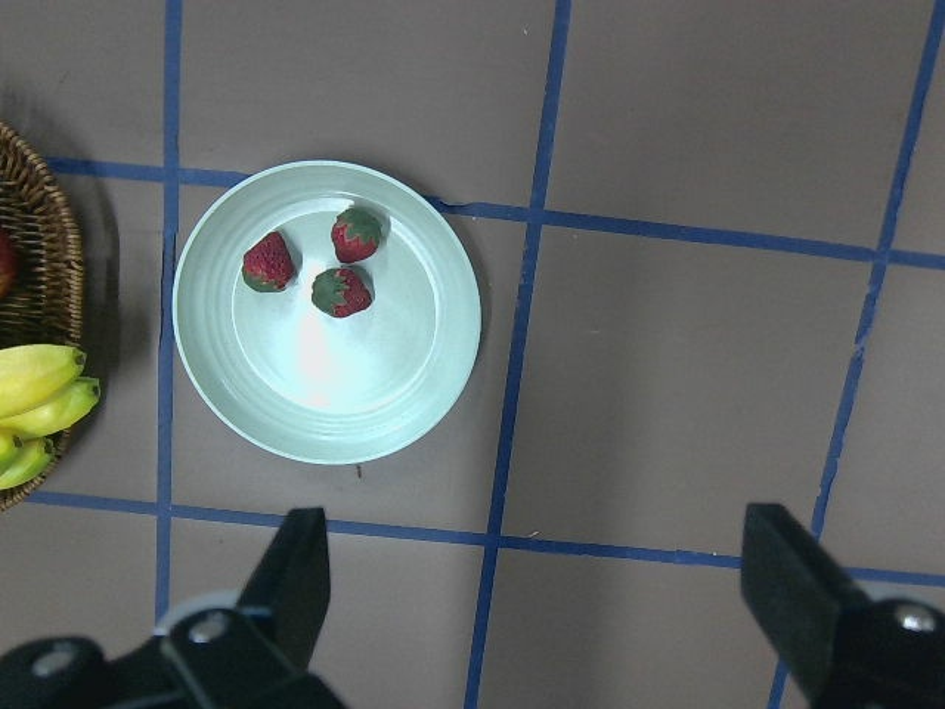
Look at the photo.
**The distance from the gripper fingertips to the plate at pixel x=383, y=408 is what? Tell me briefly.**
The separation between the fingertips and the plate at pixel x=383, y=408 measures 328 mm.

